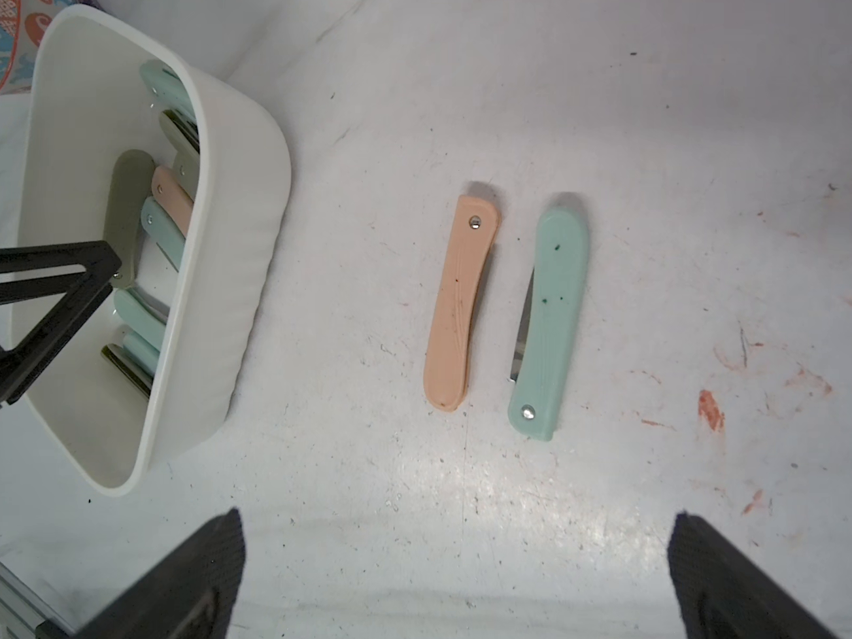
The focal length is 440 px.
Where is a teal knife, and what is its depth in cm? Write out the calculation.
Pixel: (562, 242)
Endpoints: (527, 435), (569, 210)
Span in the image = √((569 − 527)² + (435 − 210)²) = 229 px
True span ≈ 9.6 cm
Depth = focal length × true span ÷ span in the image = 440 × 9.6 ÷ 229 = 18.4 cm
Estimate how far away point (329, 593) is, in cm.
27.8
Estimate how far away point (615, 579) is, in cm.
19.7
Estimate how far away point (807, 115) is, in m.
0.154
